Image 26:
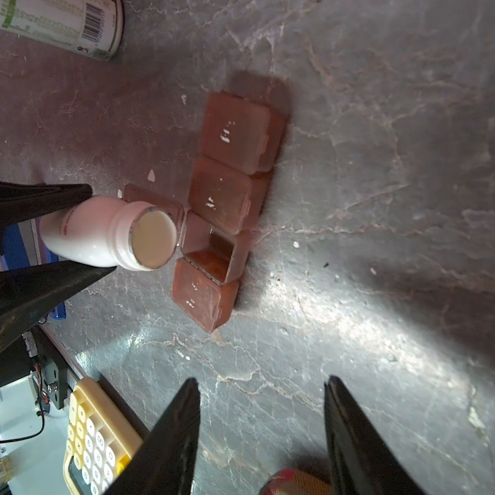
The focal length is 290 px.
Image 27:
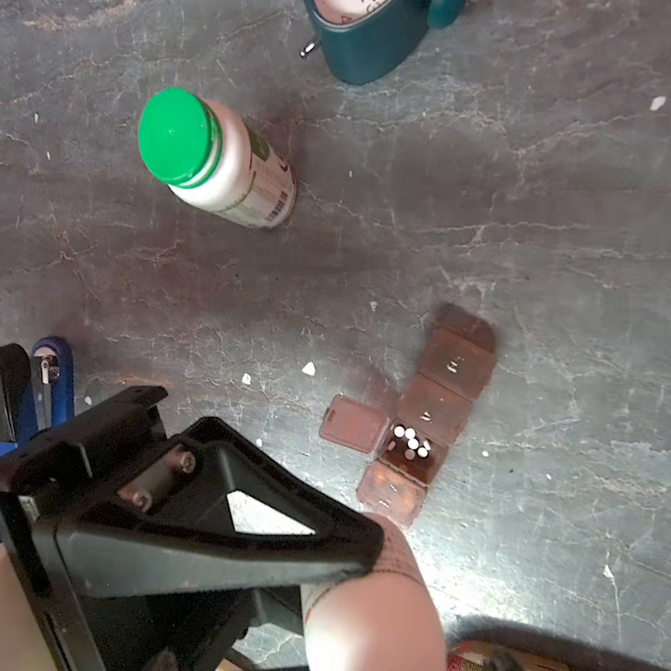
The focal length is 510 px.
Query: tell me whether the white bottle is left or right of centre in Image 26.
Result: left
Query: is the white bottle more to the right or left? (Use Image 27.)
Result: left
